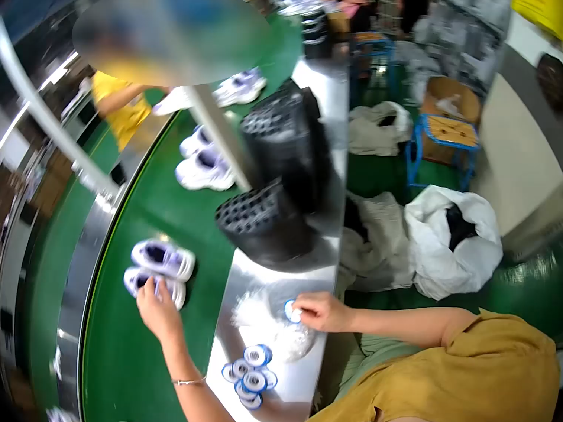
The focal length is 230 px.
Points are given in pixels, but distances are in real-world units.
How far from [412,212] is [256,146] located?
35.37 inches

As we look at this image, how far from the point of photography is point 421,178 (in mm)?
1204

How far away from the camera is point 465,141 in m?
0.805

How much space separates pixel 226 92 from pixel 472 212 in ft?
4.165

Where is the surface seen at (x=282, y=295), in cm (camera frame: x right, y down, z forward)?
(0.1, 17.3, 44.4)

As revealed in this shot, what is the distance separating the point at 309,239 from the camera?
491mm

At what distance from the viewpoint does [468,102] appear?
3.373 feet

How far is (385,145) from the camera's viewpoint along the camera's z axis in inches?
51.79

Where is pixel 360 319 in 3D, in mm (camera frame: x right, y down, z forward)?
(139, 198, 360)

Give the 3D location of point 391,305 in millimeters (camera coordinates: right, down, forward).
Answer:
(564, 501, 1017)

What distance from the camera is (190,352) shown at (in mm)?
432

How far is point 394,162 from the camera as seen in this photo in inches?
53.48

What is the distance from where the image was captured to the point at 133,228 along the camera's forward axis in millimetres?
681

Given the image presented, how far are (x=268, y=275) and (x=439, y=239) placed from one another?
797 mm

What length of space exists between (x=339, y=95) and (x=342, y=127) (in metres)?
0.181

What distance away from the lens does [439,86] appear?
1.032 m

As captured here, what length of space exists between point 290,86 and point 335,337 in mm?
576
